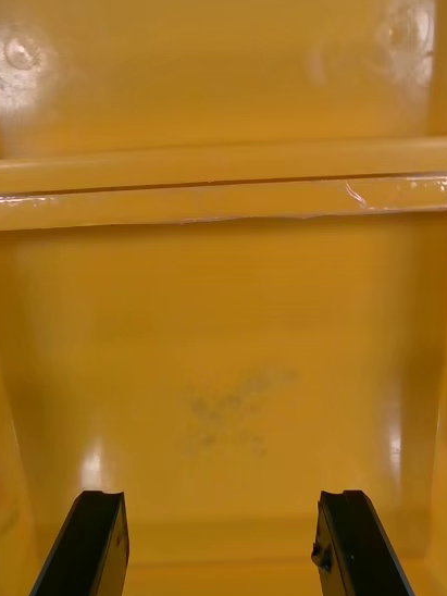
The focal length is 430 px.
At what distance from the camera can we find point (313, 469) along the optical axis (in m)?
0.310

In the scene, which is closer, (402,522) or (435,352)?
(435,352)

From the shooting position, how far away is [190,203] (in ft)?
0.642

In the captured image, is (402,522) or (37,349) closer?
(37,349)

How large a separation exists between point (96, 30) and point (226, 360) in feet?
0.684

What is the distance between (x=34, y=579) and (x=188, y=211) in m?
0.308

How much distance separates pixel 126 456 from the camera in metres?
0.307

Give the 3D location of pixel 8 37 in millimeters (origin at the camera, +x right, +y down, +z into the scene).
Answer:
(-119, -144, 233)

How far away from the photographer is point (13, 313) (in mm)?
278

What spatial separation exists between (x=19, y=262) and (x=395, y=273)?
23.7cm

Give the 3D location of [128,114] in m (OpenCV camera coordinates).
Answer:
(-0.054, -0.105, 0.244)

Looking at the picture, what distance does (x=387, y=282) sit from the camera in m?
0.272

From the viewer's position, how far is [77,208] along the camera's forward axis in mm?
196

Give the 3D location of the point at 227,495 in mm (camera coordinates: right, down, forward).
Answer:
(3, 146, 316)

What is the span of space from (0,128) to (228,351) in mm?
192

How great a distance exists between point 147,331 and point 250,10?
19.6 centimetres

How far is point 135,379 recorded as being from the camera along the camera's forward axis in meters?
0.291

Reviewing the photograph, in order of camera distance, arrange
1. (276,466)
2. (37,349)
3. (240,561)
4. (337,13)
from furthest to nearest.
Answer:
(240,561), (276,466), (37,349), (337,13)

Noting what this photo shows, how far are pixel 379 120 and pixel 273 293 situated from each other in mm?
119

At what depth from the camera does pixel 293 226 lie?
0.861 feet

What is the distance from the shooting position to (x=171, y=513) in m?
0.321

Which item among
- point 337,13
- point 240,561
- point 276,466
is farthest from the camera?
point 240,561

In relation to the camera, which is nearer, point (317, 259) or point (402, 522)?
point (317, 259)
